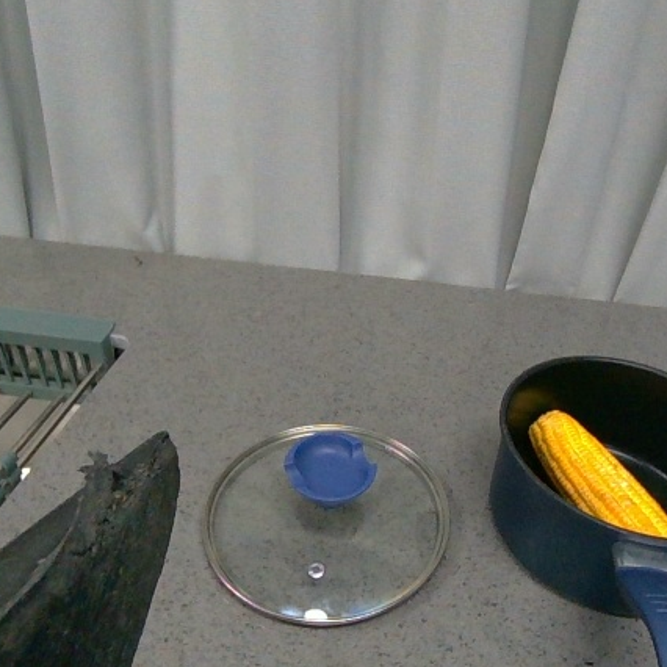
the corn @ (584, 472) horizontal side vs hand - right
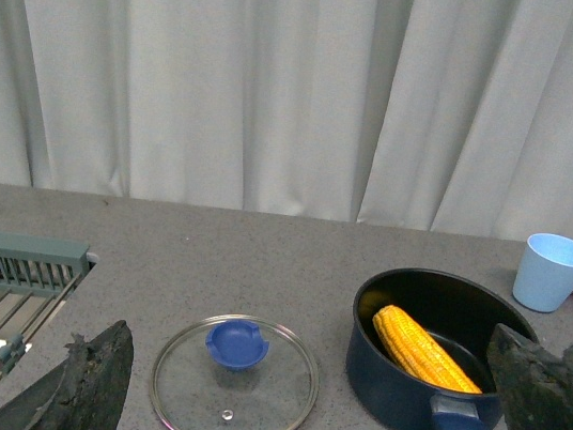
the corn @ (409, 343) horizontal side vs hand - right
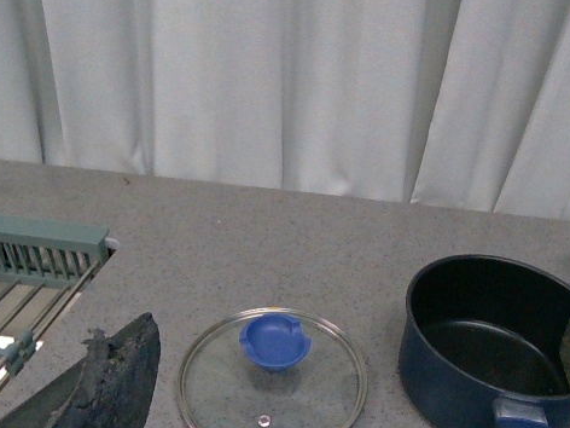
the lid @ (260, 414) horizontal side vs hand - left
